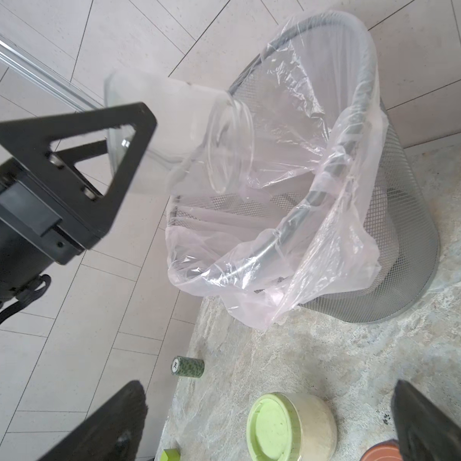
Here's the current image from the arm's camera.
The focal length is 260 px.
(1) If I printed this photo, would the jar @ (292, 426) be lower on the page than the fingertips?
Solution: Yes.
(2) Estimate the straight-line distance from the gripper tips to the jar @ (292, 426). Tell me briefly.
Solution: Straight-line range from the fingertips to the jar @ (292, 426): 25.8 centimeters.
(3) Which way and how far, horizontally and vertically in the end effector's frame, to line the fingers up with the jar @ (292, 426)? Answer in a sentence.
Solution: Aligning the claw with the jar @ (292, 426) in the end effector's frame takes 3.2 centimeters to the right and 22.6 centimeters down.
